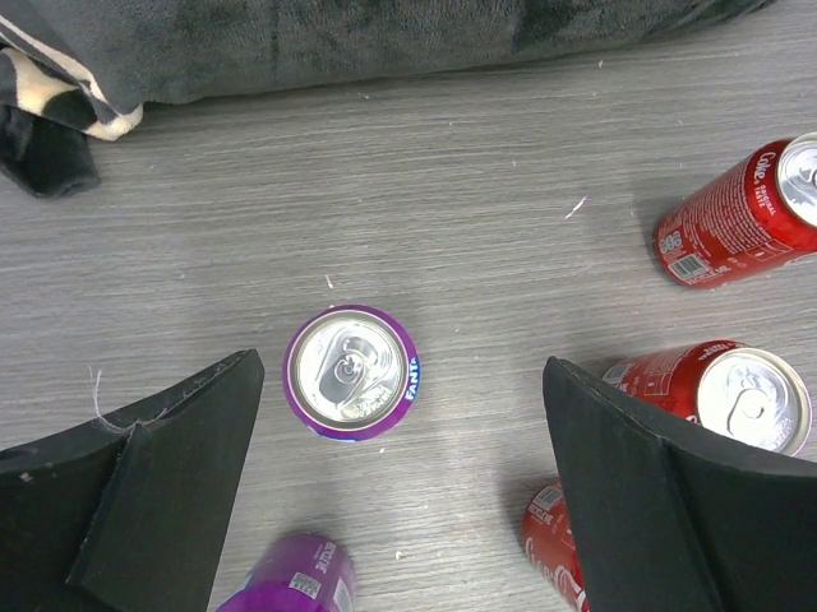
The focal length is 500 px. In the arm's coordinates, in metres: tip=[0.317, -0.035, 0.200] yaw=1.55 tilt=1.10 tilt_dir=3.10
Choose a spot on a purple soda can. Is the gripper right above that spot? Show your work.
Purple soda can: at (350, 379)
Where the gripper would land: (396, 383)
Offset right in the picture ≈ -0.021 m
Offset up in the picture ≈ 0.001 m
Picture right, in the arm's axes = (cos(yaw), sin(yaw)) = (cos(1.55), sin(1.55)) = (0.021, 1.000)
Picture up, in the arm's axes = (-sin(yaw), cos(yaw)) = (-1.000, 0.021)
Move = offset right × picture right + offset up × picture up = -0.021 × (0.021, 1.000) + 0.001 × (-1.000, 0.021) = (-0.001, -0.021) m
Target = tip + move = (0.317, -0.035) + (-0.001, -0.021) = (0.316, -0.056) m
Length of the move = √((-0.001)² + (-0.021)²) = 0.021 m
Lined up (within 0.02 m)? 0.021 ≥ 0.02, so no
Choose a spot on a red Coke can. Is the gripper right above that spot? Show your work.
Red Coke can: at (545, 523)
Where the gripper would land: (396, 383)
Offset right in the picture ≈ 0.085 m
Offset up in the picture ≈ -0.072 m
Picture right, in the arm's axes = (cos(yaw), sin(yaw)) = (cos(1.55), sin(1.55)) = (0.021, 1.000)
Picture up, in the arm's axes = (-sin(yaw), cos(yaw)) = (-1.000, 0.021)
Move = offset right × picture right + offset up × picture up = 0.085 × (0.021, 1.000) + (-0.072) × (-1.000, 0.021) = (0.074, 0.083) m
Target = tip + move = (0.317, -0.035) + (0.074, 0.083) = (0.391, 0.048) m
Length of the move = √(0.074² + 0.083²) = 0.111 m
Lined up (within 0.02 m)? 0.111 ≥ 0.02, so no
